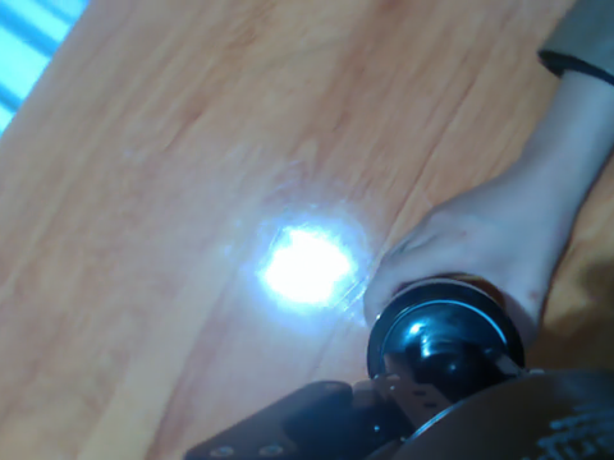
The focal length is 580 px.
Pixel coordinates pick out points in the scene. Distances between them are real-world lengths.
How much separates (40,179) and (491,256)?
301 millimetres

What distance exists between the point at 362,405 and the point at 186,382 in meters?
0.26

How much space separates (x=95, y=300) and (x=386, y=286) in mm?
205

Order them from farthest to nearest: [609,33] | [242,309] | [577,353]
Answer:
[242,309] → [577,353] → [609,33]

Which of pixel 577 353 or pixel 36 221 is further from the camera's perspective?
pixel 36 221

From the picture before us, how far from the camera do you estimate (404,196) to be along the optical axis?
35.4 centimetres

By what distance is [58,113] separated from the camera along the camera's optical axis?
15.98 inches

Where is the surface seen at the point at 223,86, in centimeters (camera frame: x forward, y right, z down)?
(38.4, -5.4, -9.4)

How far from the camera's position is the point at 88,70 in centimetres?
40.4

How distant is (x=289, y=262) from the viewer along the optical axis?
366mm

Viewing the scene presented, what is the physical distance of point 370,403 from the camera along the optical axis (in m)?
0.14

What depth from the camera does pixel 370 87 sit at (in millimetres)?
363

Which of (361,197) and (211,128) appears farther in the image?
(211,128)

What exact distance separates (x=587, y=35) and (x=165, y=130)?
26.0 centimetres

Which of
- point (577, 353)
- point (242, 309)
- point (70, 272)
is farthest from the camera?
point (70, 272)

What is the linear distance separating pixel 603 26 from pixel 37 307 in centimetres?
38.2

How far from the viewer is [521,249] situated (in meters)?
0.28

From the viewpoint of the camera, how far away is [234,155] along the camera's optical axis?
37.8cm

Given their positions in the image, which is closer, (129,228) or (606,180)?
(606,180)

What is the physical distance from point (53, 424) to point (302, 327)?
0.18 meters

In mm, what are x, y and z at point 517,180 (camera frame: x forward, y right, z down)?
(299, 111, -26)

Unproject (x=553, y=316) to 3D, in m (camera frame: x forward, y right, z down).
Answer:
(0.332, 0.145, 0.051)

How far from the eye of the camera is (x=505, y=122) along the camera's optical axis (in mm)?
345
